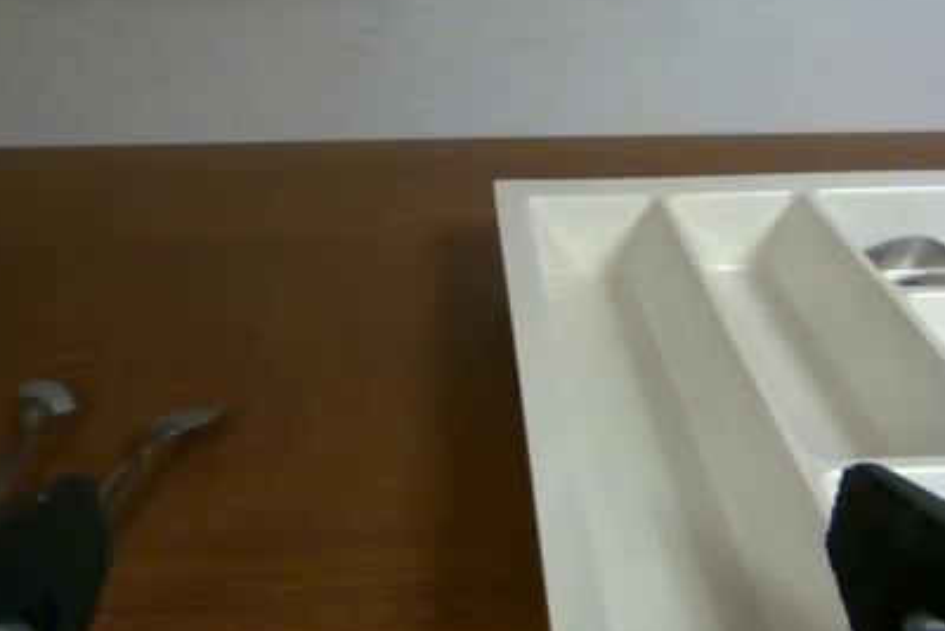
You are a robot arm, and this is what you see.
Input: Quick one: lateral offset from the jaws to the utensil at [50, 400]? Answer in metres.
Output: left by 0.196
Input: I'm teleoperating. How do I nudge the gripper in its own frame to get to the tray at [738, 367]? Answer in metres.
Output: right by 0.107, down by 0.111 and forward by 0.184
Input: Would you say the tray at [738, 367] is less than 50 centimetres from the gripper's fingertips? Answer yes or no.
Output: Yes
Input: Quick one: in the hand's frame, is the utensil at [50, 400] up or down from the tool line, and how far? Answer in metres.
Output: down by 0.150
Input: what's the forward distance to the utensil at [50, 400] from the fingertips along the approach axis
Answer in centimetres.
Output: 21.2
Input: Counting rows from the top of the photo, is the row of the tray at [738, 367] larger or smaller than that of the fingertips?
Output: Smaller
